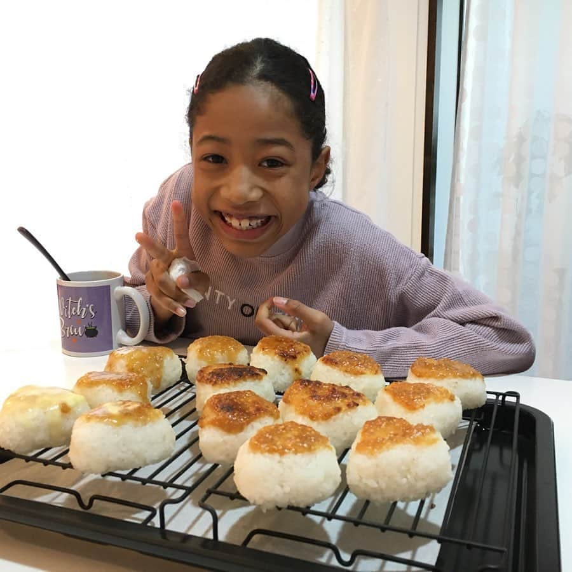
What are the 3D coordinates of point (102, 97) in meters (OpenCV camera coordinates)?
(-0.68, -0.70, 2.21)

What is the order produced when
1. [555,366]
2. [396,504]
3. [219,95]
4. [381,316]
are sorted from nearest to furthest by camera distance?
[396,504], [219,95], [381,316], [555,366]

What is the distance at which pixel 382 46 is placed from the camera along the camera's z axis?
2139 millimetres

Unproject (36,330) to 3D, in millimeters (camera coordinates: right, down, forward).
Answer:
(-894, 161, 2145)

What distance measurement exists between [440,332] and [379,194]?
1200 mm

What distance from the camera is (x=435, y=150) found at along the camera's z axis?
2186 millimetres

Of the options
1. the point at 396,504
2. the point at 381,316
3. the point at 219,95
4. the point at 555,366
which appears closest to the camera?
the point at 396,504

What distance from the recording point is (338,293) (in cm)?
132

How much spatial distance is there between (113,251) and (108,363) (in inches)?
58.6

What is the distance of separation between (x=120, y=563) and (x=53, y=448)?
210mm

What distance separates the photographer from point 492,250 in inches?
79.7

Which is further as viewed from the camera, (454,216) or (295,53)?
(454,216)

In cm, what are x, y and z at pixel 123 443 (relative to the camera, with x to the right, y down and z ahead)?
(-17, 16, 61)

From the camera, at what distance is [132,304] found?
48.9 inches

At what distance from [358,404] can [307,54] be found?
186cm

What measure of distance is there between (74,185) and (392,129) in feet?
3.90

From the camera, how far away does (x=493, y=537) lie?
22.0 inches

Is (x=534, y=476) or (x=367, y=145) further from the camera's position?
(x=367, y=145)

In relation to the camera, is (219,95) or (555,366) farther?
(555,366)

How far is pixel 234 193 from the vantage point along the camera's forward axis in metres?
1.07

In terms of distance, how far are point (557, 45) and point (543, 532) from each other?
5.64ft

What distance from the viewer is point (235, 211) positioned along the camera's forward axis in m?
1.15

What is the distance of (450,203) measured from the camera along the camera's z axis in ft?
6.72
